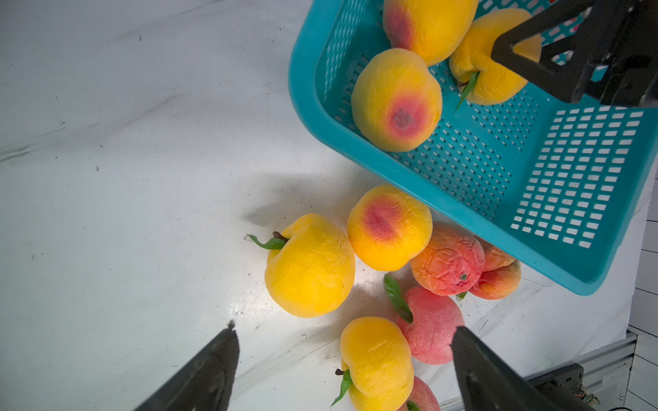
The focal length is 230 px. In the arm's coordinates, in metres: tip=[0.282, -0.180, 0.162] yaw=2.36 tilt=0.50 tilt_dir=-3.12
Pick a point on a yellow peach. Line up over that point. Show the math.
Yellow peach: at (426, 26)
Spot straight below the gripper: (301, 271)
Gap right in the picture ~ 0.106 m
Gap up in the picture ~ 0.173 m
Picture right, in the arm's axes = (cos(yaw), sin(yaw)) = (cos(2.36), sin(2.36)) = (-0.710, 0.704)
Picture up, in the arm's axes = (-sin(yaw), cos(yaw)) = (-0.704, -0.710)
Move = gap right * picture right + gap up * picture up = 0.106 * (-0.710, 0.704) + 0.173 * (-0.704, -0.710) = (-0.197, -0.048) m
Target = tip + move = (0.282, -0.180) + (-0.197, -0.048) = (0.085, -0.228) m
Length of the move = sqrt((-0.197)**2 + (-0.048)**2) = 0.203 m
Lined up before the move (within 0.02 m)? 0.203 >= 0.02, so no
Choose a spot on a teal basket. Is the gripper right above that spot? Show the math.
Teal basket: at (533, 169)
Spot straight below the gripper: (301, 271)
Gap right in the picture ~ 0.323 m
Gap up in the picture ~ 0.071 m
Picture right, in the arm's axes = (cos(yaw), sin(yaw)) = (cos(2.36), sin(2.36)) = (-0.710, 0.704)
Picture up, in the arm's axes = (-sin(yaw), cos(yaw)) = (-0.704, -0.710)
Move = gap right * picture right + gap up * picture up = 0.323 * (-0.710, 0.704) + 0.071 * (-0.704, -0.710) = (-0.279, 0.177) m
Target = tip + move = (0.282, -0.180) + (-0.279, 0.177) = (0.003, -0.003) m
Length of the move = sqrt((-0.279)**2 + 0.177**2) = 0.330 m
Lined up (within 0.02 m)? 0.330 >= 0.02, so no
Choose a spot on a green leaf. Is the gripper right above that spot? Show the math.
Green leaf: at (469, 87)
Spot straight below the gripper: (301, 271)
Gap right in the picture ~ 0.184 m
Gap up in the picture ~ 0.146 m
Picture right, in the arm's axes = (cos(yaw), sin(yaw)) = (cos(2.36), sin(2.36)) = (-0.710, 0.704)
Picture up, in the arm's axes = (-sin(yaw), cos(yaw)) = (-0.704, -0.710)
Move = gap right * picture right + gap up * picture up = 0.184 * (-0.710, 0.704) + 0.146 * (-0.704, -0.710) = (-0.233, 0.026) m
Target = tip + move = (0.282, -0.180) + (-0.233, 0.026) = (0.049, -0.154) m
Length of the move = sqrt((-0.233)**2 + 0.026**2) = 0.234 m
Lined up (within 0.02 m)? 0.234 >= 0.02, so no
